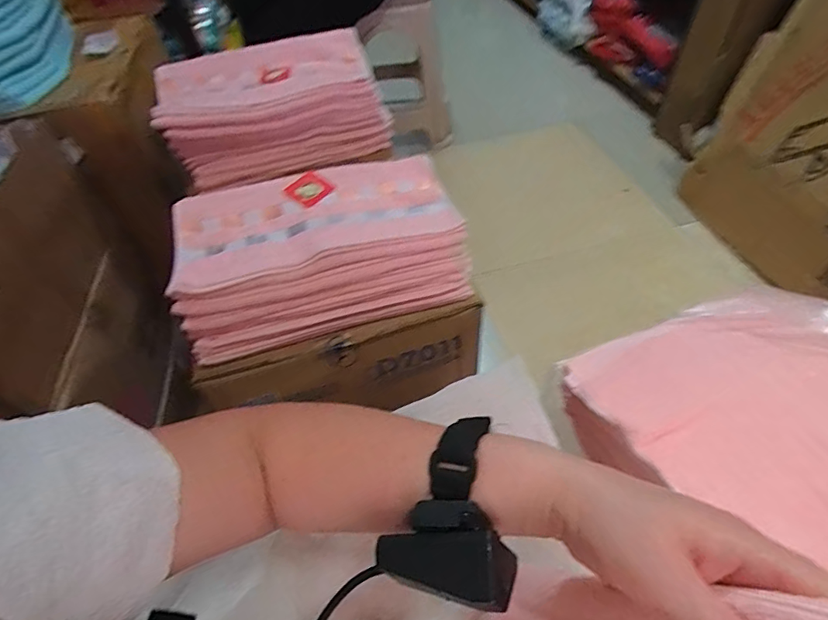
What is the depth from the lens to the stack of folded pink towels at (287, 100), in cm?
80.4
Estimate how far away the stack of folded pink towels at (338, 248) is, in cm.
60.1
